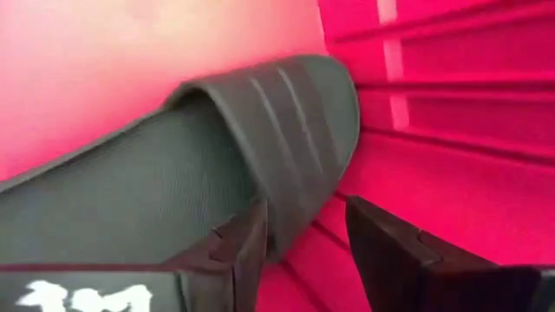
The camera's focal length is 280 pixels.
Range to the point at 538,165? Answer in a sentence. The depth of the point at 538,165 is 12.2 centimetres.
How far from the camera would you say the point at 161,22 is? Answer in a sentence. Relative to the camera, the point at 161,22 sits at a depth of 15.3 centimetres.
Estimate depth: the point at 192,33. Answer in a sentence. The point at 192,33 has a depth from the camera of 16.1 centimetres.
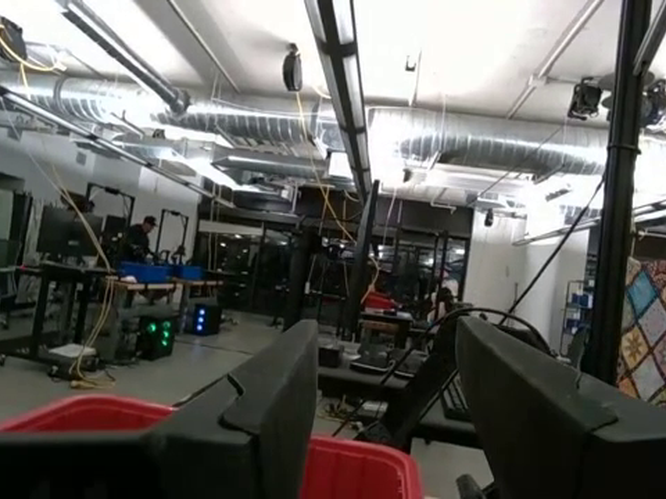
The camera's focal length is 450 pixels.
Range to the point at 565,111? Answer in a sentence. The depth of the point at 565,111 is 379.9 centimetres.
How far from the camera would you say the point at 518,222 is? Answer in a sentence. Relative to the camera, the point at 518,222 sits at a depth of 558.4 centimetres.
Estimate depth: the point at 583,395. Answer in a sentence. The point at 583,395 has a depth from the camera of 6.5 centimetres.
